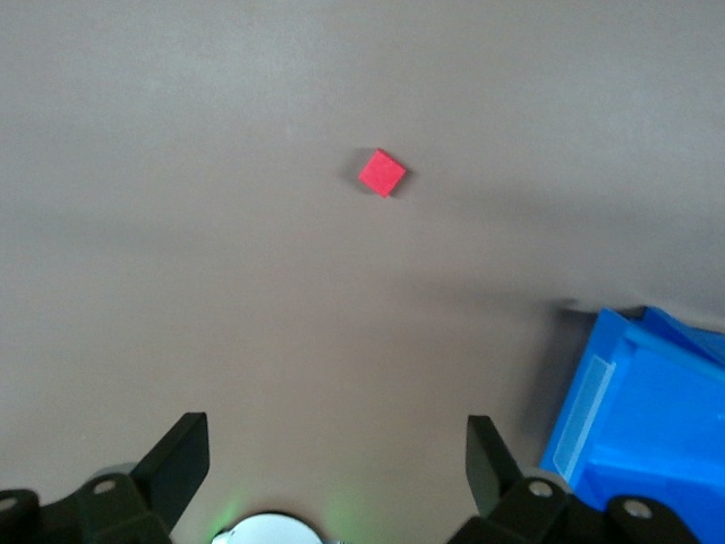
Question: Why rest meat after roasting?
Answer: Resting lets the juices settle so the meat stays moist when it is sliced.

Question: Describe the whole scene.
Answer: A small red block sits on a plain grey surface, seen from above. A blue plastic bin is partly in view at the lower right. Two black gripper fingers reach in from the bottom, with a white rounded object between them at the edge.

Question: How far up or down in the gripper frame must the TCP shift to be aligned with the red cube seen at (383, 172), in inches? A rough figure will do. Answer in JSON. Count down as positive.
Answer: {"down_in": -5}

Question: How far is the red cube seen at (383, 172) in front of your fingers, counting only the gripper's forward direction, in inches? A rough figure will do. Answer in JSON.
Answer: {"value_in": 11}

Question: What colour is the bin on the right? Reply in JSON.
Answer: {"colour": "blue"}

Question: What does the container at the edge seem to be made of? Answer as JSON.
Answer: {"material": "plastic"}

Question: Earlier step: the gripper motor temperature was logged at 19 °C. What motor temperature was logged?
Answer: 19 °C

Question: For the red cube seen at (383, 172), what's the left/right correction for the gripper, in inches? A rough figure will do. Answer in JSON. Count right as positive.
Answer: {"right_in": 1}

